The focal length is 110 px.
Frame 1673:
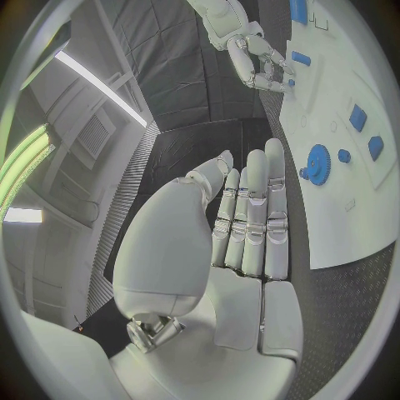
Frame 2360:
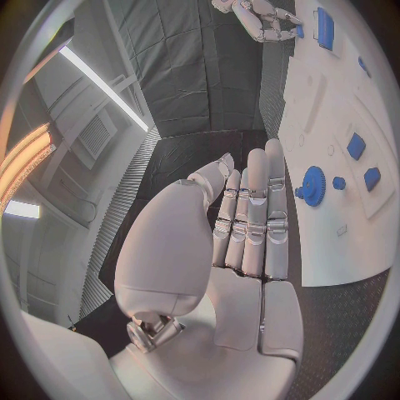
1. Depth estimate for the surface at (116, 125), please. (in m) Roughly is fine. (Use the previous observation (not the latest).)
~1.6 m
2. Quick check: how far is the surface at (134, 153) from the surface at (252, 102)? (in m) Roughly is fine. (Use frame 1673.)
~1.6 m
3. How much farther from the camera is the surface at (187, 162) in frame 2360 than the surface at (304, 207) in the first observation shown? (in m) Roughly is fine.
0.9 m
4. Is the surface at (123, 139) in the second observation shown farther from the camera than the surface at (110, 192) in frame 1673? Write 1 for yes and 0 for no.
1
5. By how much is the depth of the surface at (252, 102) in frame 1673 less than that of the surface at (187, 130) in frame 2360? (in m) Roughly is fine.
0.3 m
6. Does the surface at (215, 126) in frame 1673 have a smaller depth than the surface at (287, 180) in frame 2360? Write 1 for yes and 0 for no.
0
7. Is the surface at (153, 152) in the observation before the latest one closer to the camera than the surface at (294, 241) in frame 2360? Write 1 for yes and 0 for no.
0
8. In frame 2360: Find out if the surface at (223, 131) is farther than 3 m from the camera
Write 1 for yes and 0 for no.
0
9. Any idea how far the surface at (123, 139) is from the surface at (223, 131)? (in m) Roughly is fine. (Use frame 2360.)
~1.8 m
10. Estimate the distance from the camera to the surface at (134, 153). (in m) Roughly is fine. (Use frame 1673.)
~1.4 m
